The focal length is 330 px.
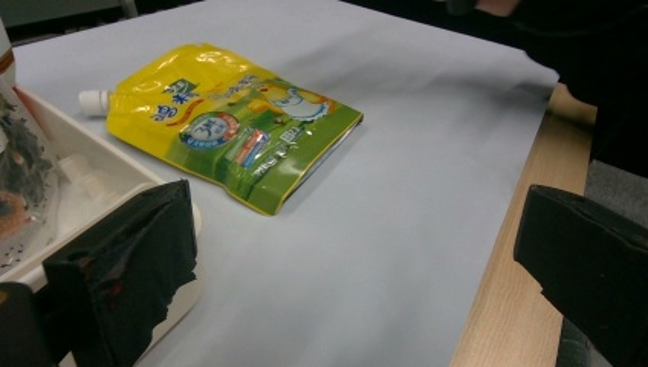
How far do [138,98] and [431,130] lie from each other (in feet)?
0.837

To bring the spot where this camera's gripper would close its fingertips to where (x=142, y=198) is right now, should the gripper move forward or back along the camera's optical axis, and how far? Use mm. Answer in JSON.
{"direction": "back", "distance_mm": 36}

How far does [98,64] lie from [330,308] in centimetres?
34.8

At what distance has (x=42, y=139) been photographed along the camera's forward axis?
0.192 m

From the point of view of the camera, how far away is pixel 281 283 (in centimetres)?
18.0

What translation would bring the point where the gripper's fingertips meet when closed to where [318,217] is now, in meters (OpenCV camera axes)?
(-0.013, 0.016, 0.103)

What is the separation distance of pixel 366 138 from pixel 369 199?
73mm

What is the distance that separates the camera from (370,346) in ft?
0.524

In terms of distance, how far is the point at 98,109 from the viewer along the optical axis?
264 millimetres

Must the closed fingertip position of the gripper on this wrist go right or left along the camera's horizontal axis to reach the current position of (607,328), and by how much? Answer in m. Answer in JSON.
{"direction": "right", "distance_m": 0.046}

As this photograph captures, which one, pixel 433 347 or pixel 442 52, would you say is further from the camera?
pixel 442 52

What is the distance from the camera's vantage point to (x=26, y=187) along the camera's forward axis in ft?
0.559

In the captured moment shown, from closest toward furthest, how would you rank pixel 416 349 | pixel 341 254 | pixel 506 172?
pixel 416 349
pixel 341 254
pixel 506 172

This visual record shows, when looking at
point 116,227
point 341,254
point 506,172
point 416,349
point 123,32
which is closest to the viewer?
point 116,227

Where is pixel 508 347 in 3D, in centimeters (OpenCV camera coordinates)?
(10.3, 9.2, 18.3)

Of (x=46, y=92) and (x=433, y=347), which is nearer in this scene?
(x=433, y=347)

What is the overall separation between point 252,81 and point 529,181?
26.2cm

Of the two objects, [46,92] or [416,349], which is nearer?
[416,349]

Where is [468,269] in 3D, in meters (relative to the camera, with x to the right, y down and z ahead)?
(0.087, 0.052, 0.196)

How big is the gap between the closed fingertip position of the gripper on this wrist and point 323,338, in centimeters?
8.5

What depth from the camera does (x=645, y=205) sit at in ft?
3.874

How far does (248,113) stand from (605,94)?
1.052 ft

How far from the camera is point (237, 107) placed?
0.848ft

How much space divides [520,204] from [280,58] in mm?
289

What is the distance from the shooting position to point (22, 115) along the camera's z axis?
0.181m

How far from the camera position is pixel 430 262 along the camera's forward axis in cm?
19.7

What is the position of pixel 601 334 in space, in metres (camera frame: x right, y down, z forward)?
(0.056, 0.031, 0.067)
